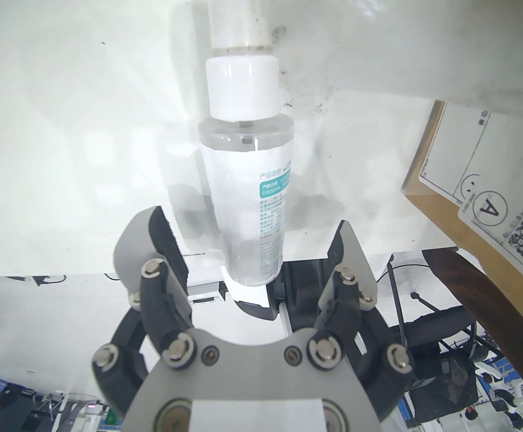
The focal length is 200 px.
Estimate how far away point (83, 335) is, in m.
1.528
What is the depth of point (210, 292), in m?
1.216
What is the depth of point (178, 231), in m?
0.142
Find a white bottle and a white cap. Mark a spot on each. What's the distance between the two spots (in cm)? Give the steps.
White bottle: at (246, 137), depth: about 7.0 cm
White cap: at (244, 84), depth: about 6.3 cm
Gap across the image: about 1.5 cm
Depth gap = 7.0 - 6.3 = 0.7 cm
Straight-line distance = sqrt(gap across the image^2 + depth gap^2) = sqrt(1.5^2 + 0.7^2) = 1.7 cm
